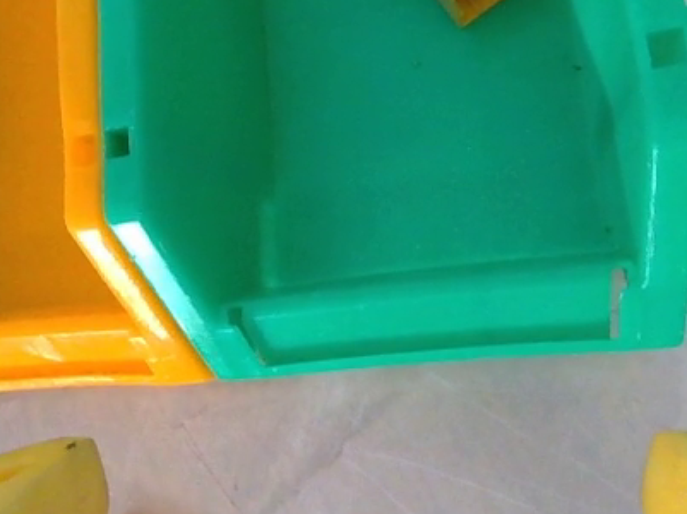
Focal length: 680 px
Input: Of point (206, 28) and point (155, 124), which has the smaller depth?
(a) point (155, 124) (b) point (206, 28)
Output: (a)
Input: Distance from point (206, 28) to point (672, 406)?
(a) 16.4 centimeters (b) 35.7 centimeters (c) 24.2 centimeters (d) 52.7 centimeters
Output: (a)
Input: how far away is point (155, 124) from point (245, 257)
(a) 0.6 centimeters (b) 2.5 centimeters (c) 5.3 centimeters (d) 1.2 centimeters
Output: (c)
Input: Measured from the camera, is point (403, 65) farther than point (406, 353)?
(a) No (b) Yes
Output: (b)
